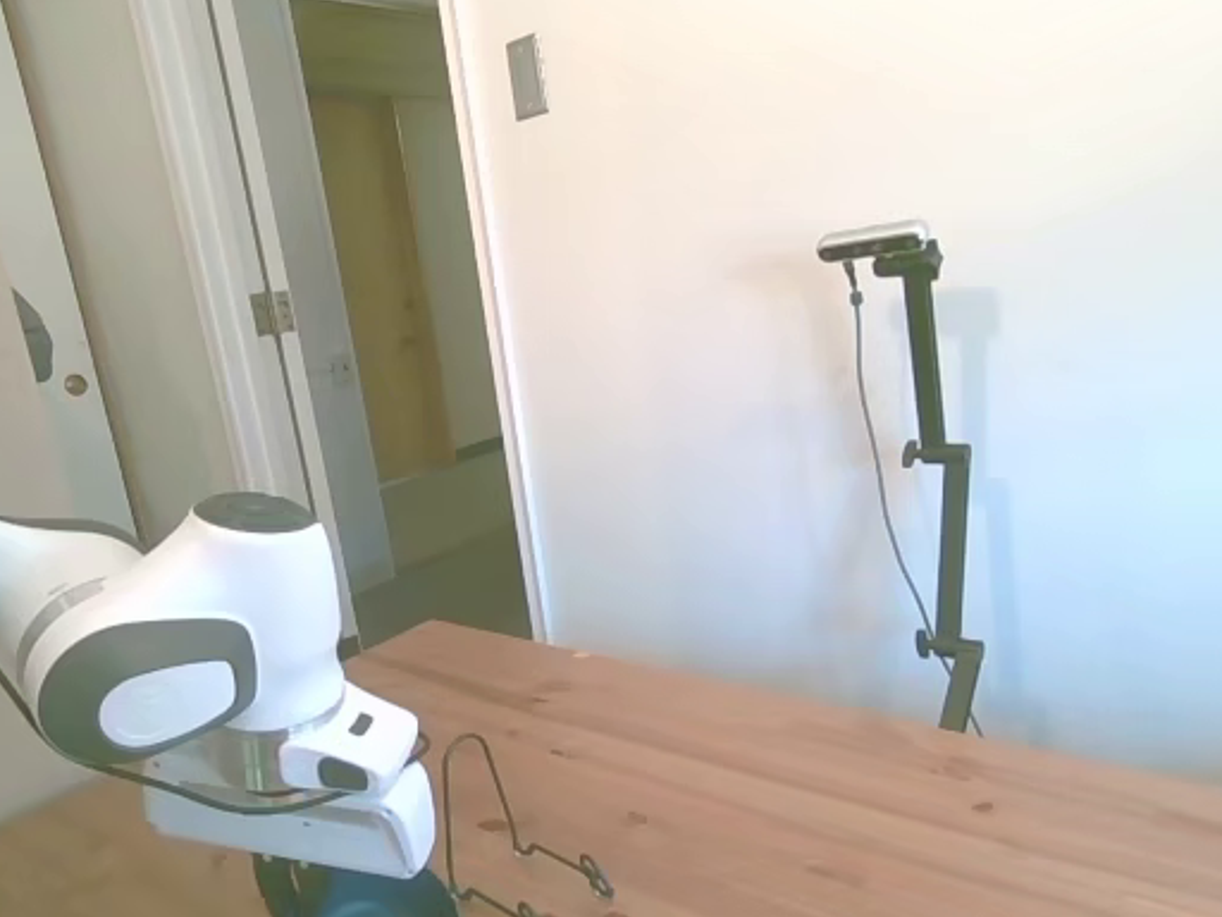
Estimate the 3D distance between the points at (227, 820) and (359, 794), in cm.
11.1
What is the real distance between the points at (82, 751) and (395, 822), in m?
0.194
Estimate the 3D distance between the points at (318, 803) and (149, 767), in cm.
12.0
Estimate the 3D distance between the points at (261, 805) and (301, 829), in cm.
3.1
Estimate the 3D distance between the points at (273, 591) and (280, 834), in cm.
19.5
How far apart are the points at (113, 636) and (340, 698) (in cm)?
15.7
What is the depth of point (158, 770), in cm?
63.2
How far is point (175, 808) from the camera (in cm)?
64.3
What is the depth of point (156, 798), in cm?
64.2
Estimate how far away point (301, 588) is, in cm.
55.3
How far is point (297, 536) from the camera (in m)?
0.550
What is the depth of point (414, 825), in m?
0.607
